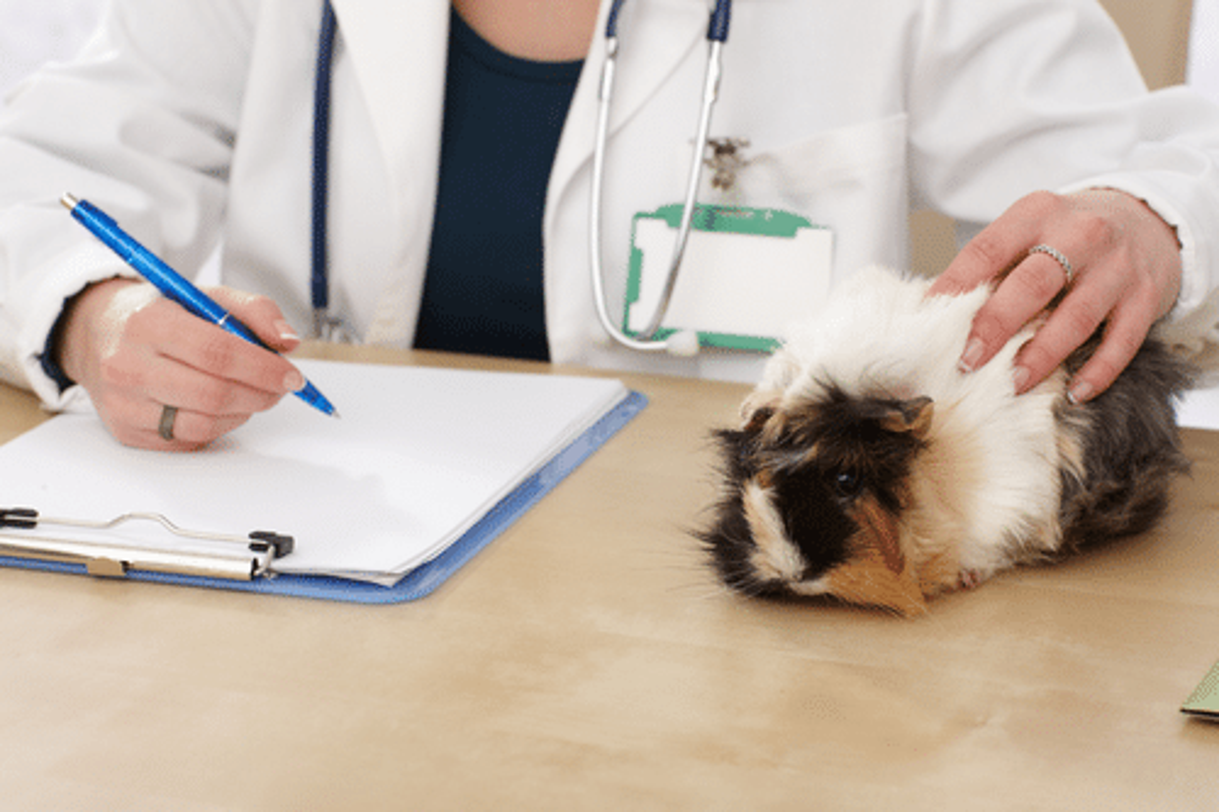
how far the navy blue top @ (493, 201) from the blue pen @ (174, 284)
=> 25.2 cm
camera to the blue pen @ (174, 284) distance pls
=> 62.1 cm
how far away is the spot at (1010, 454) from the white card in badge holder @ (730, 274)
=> 28.1 cm
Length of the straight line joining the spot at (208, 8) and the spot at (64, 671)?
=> 47.8 cm
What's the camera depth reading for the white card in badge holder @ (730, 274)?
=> 76.3 cm
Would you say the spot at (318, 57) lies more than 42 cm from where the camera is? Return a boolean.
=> true
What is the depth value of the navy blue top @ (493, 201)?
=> 84.0 cm
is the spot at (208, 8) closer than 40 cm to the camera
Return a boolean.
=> false
